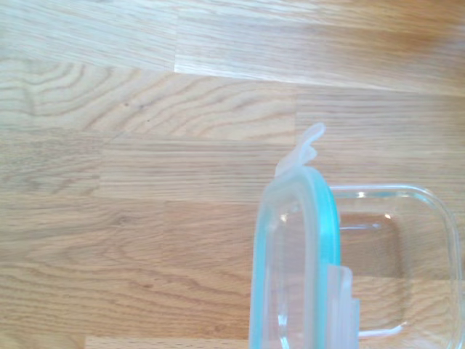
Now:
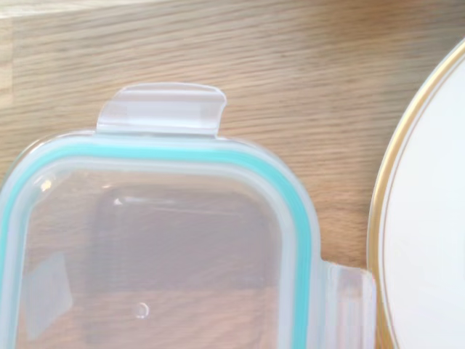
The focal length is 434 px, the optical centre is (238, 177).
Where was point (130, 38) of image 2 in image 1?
[377, 111]
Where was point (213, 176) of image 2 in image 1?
[430, 207]
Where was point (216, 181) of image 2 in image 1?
[432, 211]
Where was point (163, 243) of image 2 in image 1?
[396, 247]
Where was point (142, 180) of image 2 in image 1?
[384, 205]
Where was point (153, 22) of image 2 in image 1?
[393, 103]
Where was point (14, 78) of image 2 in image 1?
[296, 125]
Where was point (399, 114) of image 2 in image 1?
out of view
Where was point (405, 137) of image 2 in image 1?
out of view
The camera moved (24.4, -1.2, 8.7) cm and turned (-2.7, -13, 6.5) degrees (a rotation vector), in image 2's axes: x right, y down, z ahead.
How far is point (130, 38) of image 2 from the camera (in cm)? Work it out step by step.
Same point in image 1: (377, 111)
Lens distortion: small
Corrected for the turn = (377, 111) rotated by (2.7, 13, -6.5) degrees = (487, 58)
Shift in x = 487 - 130 = 357 px
Pixels from centre = 487 - 238 = 249 px
Depth = (focal length * move right - pixels from centre * move ahead) / shift = (434 * 24.4 - 249 * 8.7) / 357 = (10589.6 - 2166.3) / 357 = 8423.3 / 357 = 23.6 cm
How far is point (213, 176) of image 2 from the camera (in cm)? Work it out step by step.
Same point in image 1: (430, 207)
Lens distortion: small
Corrected for the turn = (430, 207) rotated by (2.7, 13, -6.5) degrees = (564, 158)
Shift in x = 564 - 213 = 351 px
Pixels from centre = 564 - 238 = 326 px
Depth = (focal length * move right - pixels from centre * move ahead) / shift = (434 * 24.4 - 326 * 8.7) / 351 = (10589.6 - 2836.2) / 351 = 7753.4 / 351 = 22.1 cm
